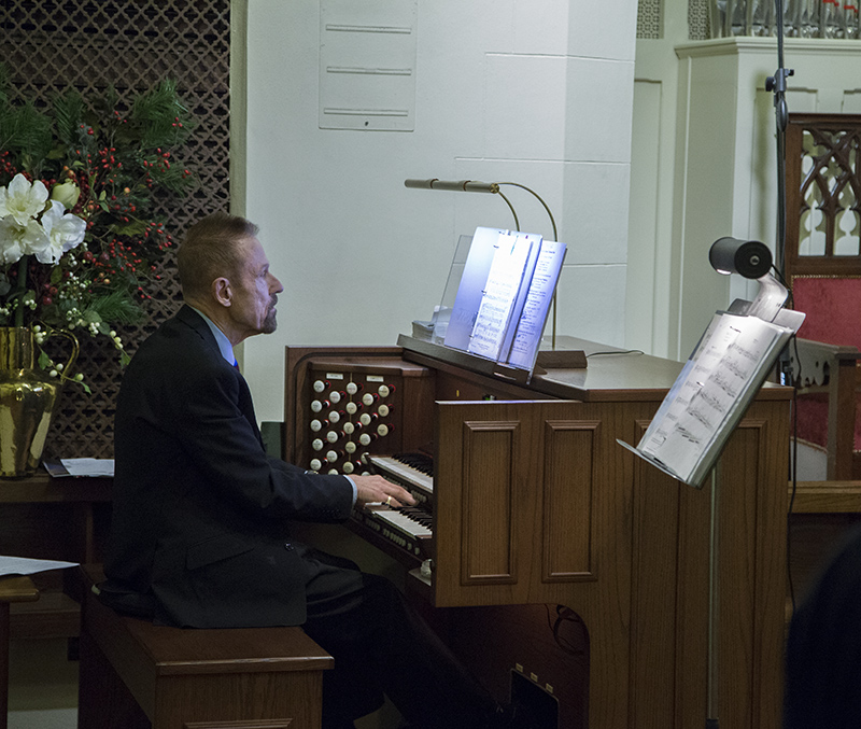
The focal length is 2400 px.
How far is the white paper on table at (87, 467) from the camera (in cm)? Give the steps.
Edges: (61, 463), (114, 463)
Real size ≈ 15.8 cm
Size in the image = 114 − 61 = 53 px
Distance = focal length × real size ÷ size in the image = 2400 × 15.8 ÷ 53 = 715.5 cm
